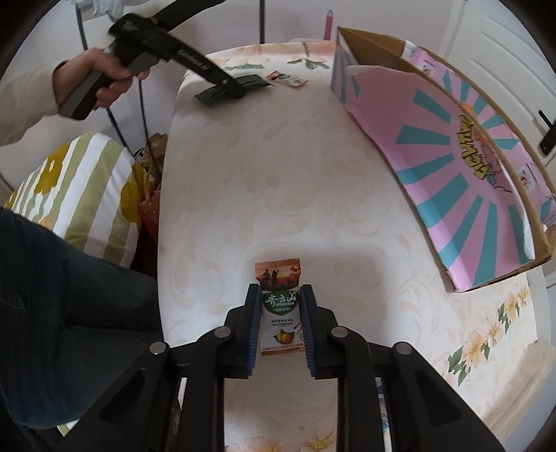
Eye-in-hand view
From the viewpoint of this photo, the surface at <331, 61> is 30.3 cm away.
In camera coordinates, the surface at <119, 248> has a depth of 53.9 cm.
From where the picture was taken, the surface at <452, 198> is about 11.8 cm away.
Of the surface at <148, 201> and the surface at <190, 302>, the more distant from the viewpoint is the surface at <148, 201>.
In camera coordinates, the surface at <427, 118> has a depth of 11.3 cm.
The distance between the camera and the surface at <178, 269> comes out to 13.3 cm.
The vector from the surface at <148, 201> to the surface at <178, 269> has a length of 70.3 cm.
